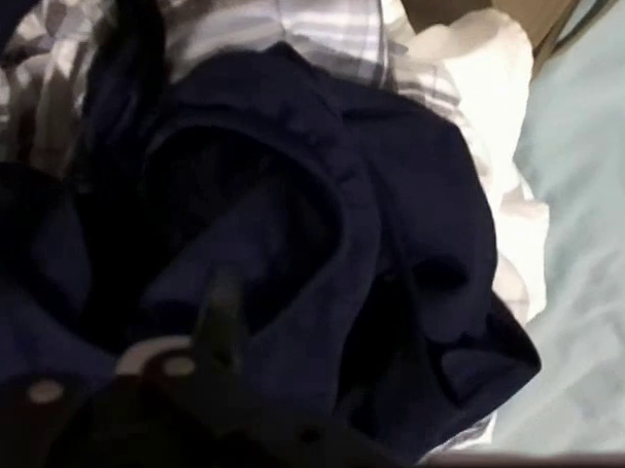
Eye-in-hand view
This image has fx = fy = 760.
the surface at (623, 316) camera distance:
521 mm
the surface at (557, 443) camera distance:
580 mm
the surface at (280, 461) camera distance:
87 mm
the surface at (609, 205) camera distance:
475 mm
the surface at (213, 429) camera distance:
97 mm
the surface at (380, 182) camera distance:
247 mm
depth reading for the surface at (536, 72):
428 mm
